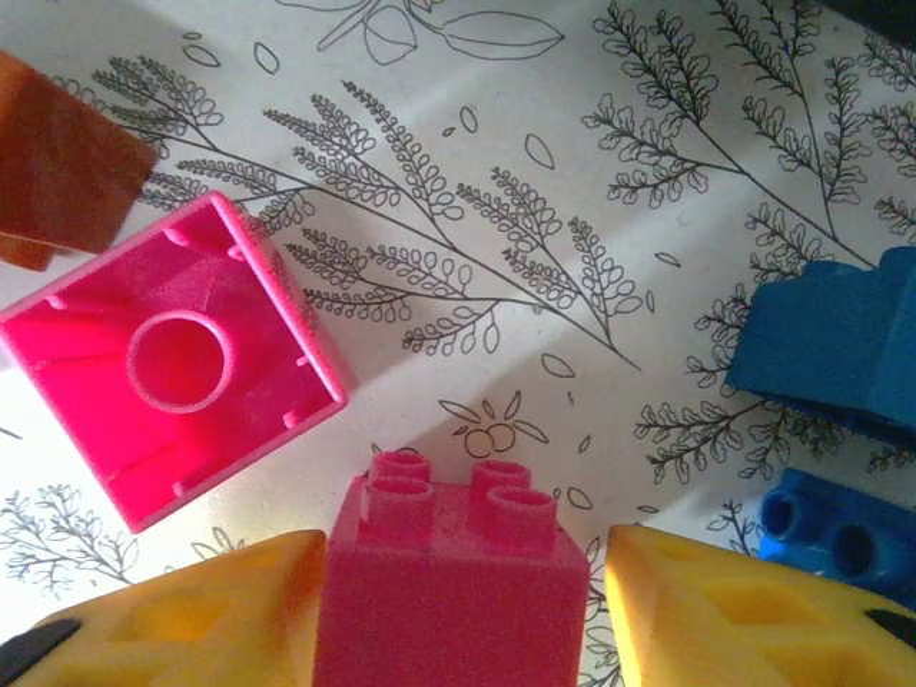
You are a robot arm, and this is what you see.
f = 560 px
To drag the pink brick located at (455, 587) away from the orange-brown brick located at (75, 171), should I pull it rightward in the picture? Yes
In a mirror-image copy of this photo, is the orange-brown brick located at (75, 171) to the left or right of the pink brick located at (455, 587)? Right
